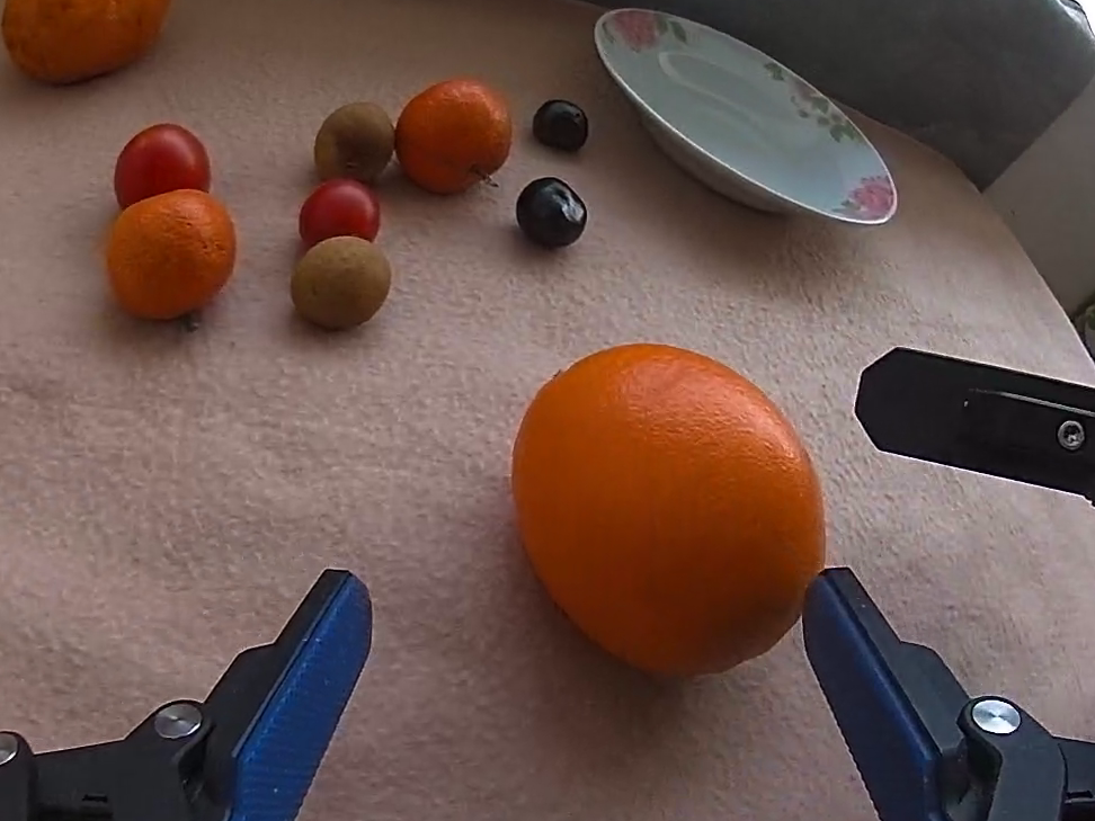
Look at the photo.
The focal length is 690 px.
Question: Looking at the picture, what's the actual width of the big orange at (x=669, y=497) (millimetres)?
Answer: 61 mm

Question: From the flowered white plate at (x=738, y=121), how far is the big orange at (x=669, y=497) (millimetres)?
Answer: 297 mm

